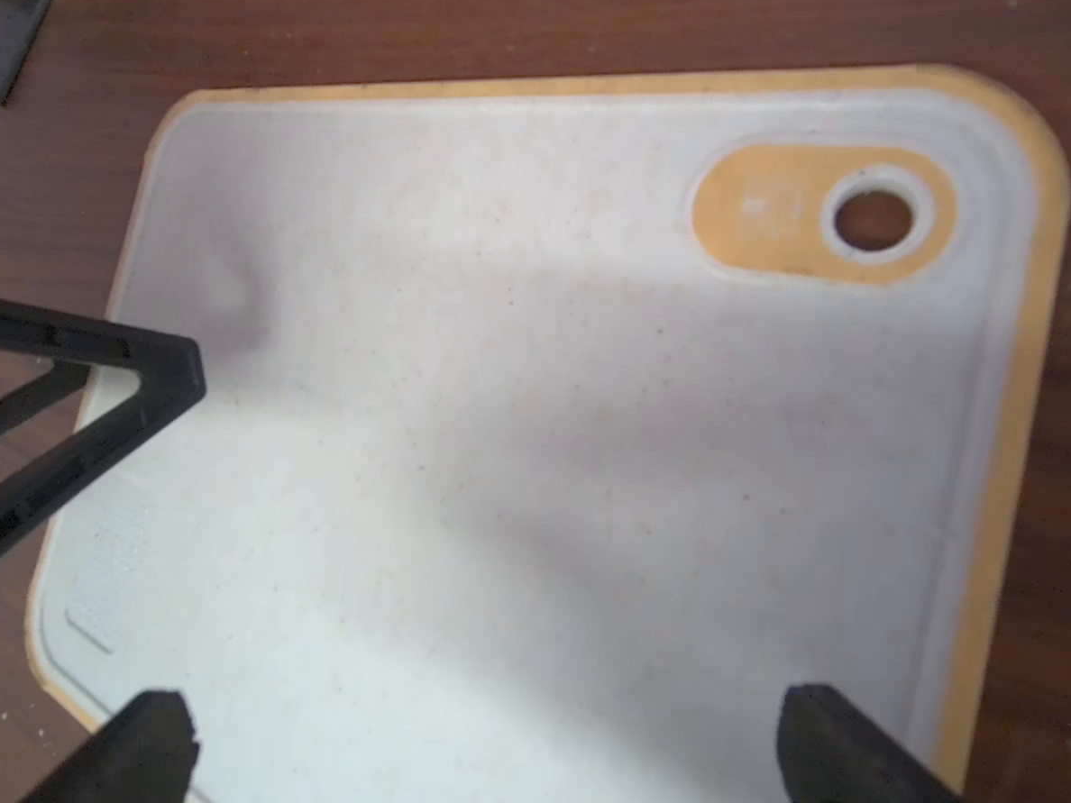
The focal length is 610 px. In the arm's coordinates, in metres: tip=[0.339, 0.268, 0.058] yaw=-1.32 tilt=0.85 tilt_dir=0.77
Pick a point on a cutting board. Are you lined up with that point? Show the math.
Cutting board: pixel (593, 462)
Where the gripper would land if lowered vertically: (552, 657)
Error right in the image ≈ 0.011 m
Error up in the image ≈ 0.038 m
Image right, in the arm's axes = (cos(yaw), sin(yaw)) = (cos(-1.32), sin(-1.32)) = (0.248, -0.969)
Image up, in the arm's axes = (-sin(yaw), cos(yaw)) = (0.969, 0.248)
Move = error right × image right + error up × image up = 0.011 × (0.248, -0.969) + 0.038 × (0.969, 0.248) = (0.040, -0.001) m
Goal = tip + move = (0.339, 0.268) + (0.040, -0.001) = (0.379, 0.267) m
Distance to move = √(0.040² + (-0.001)²) = 0.040 m
Lined up (within 0.02 m)? 0.040 ≥ 0.02, so no
